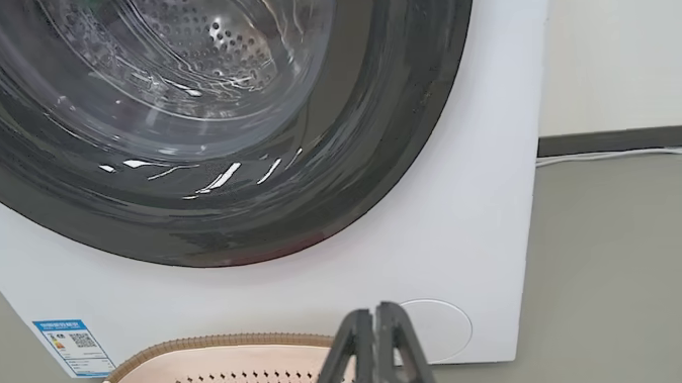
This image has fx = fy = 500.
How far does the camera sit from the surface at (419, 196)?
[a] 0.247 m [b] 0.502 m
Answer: b
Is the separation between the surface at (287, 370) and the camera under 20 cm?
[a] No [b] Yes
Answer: a
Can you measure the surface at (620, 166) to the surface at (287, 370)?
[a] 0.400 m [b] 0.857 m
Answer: b
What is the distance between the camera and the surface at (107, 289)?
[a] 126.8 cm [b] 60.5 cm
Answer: b
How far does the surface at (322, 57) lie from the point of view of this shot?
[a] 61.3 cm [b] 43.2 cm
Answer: b
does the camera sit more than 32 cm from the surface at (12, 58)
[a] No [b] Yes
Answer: b
